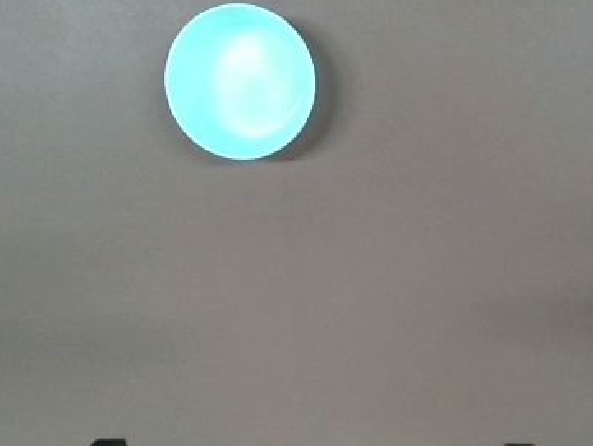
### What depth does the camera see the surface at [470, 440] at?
The depth is 22.9in.

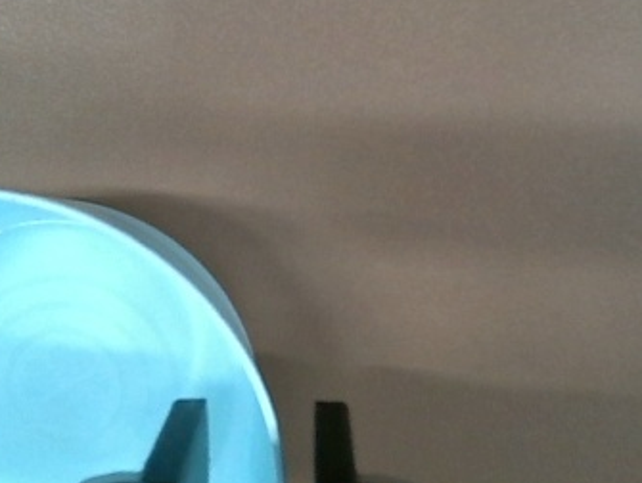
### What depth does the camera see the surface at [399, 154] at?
The depth is 6.8in.

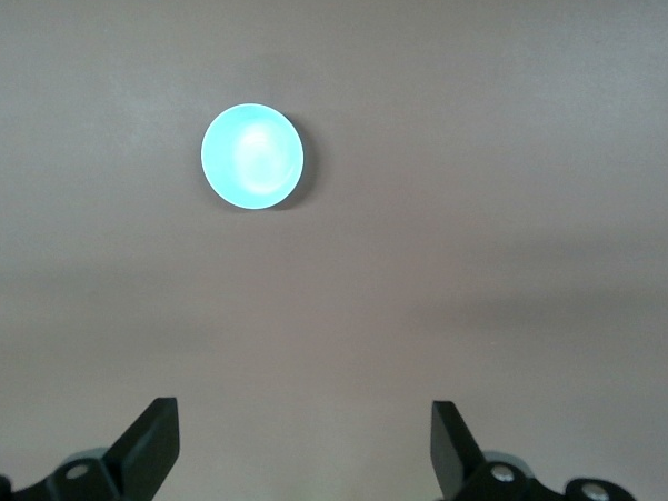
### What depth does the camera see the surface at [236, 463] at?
The depth is 24.9in.

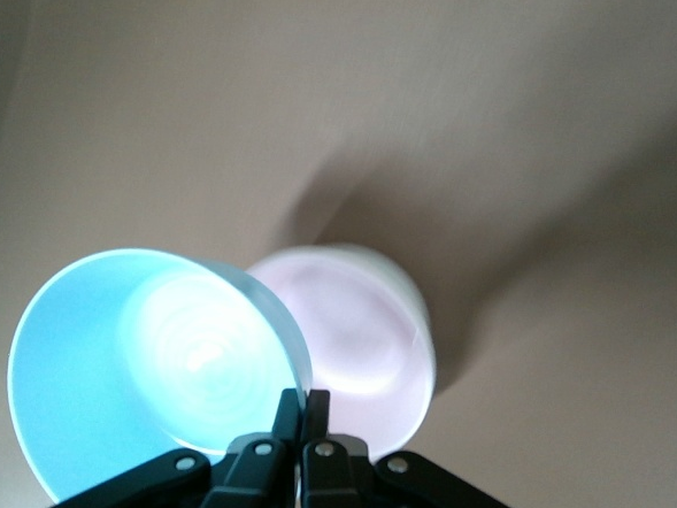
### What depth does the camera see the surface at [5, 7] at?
The depth is 12.1in.

